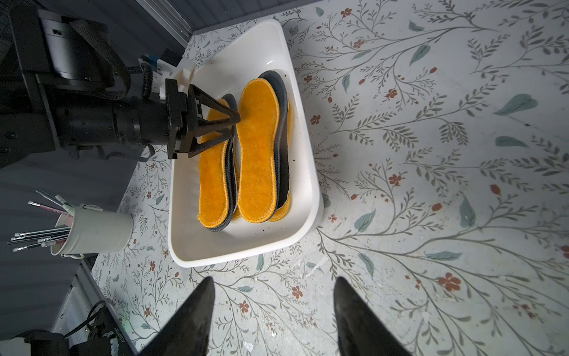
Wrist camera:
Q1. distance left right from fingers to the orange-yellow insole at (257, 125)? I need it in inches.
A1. 1.2 in to the left

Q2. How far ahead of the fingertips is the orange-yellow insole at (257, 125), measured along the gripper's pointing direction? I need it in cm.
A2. about 25.5 cm

